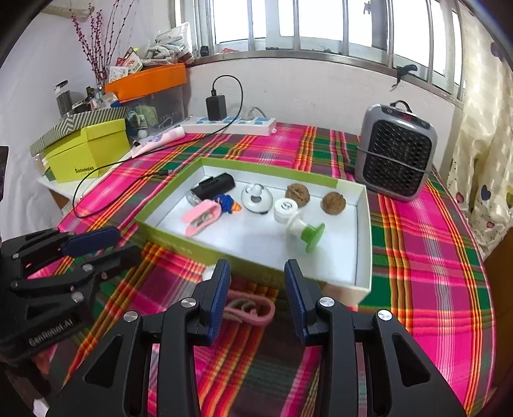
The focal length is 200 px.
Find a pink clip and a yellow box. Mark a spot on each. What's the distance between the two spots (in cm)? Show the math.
Pink clip: at (205, 213), depth: about 21.6 cm
Yellow box: at (93, 147), depth: about 31.3 cm
Offset across the image: about 34.4 cm
Depth offset = 31.3 - 21.6 = 9.7 cm
Total distance = sqrt(offset across the image^2 + depth offset^2) = sqrt(34.4^2 + 9.7^2) = 35.7 cm
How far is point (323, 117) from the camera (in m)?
0.51
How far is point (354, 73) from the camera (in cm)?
38.7
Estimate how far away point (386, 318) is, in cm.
6.1
